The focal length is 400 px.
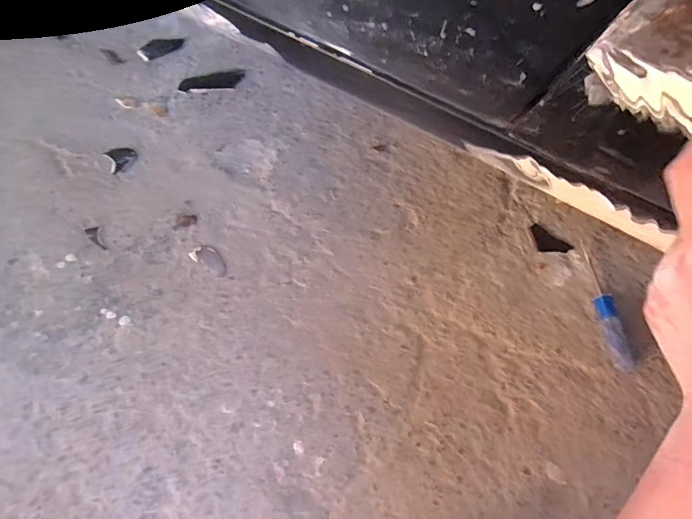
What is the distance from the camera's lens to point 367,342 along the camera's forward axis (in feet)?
1.708

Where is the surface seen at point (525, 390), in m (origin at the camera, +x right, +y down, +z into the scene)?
(0.228, 0.167, 0.511)

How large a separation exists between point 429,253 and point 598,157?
0.328 metres

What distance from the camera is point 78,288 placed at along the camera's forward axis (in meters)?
0.528

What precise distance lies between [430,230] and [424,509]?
36.1cm

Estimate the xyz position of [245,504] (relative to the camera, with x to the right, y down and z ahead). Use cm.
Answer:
(-10.9, 26.4, 43.1)

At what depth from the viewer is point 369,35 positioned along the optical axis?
28.4 centimetres

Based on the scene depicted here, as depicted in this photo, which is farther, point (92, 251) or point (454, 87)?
point (92, 251)

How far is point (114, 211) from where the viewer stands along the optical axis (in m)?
0.587

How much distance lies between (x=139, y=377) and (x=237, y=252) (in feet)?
0.654

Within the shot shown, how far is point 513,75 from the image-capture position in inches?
9.72

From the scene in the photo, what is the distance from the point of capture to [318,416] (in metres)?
0.476

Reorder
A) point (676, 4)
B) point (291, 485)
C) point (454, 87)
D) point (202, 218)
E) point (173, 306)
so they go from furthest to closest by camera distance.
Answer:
point (202, 218), point (173, 306), point (291, 485), point (454, 87), point (676, 4)

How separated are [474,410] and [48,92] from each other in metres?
0.839

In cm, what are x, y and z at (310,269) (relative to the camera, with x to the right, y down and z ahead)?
(-5.0, 1.5, 56.2)

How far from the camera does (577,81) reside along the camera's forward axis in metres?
0.228

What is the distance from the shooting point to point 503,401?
50.2cm

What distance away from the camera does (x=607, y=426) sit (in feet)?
1.639

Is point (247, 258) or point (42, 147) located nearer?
point (247, 258)

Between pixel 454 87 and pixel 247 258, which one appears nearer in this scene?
pixel 454 87

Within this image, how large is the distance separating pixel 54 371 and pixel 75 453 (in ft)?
0.340

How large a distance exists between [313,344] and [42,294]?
1.198 ft

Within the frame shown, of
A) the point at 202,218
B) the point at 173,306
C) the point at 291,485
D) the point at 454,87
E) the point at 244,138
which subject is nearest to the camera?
the point at 454,87
